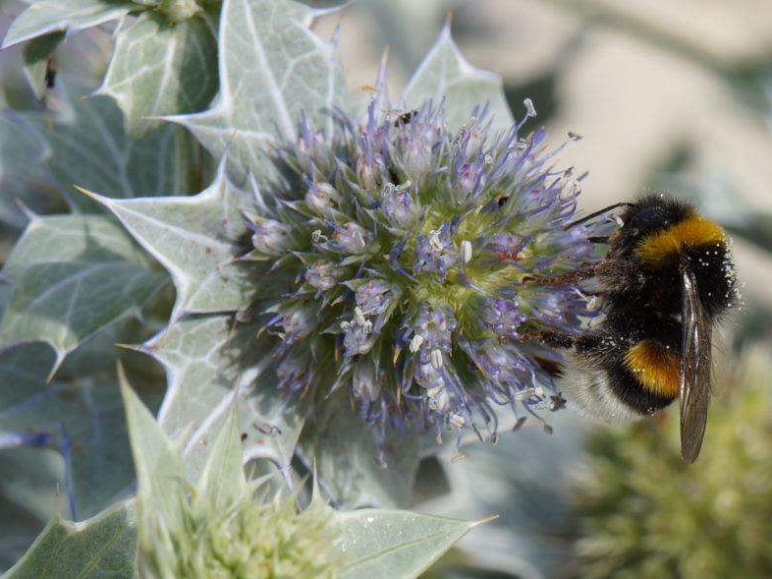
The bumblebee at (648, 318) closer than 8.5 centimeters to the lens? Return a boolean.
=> False
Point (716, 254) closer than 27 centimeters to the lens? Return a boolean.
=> True
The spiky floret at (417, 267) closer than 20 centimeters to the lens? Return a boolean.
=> True
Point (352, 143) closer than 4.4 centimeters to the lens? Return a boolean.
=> False
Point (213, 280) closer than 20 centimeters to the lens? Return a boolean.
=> True
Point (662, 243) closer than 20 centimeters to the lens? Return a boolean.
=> True
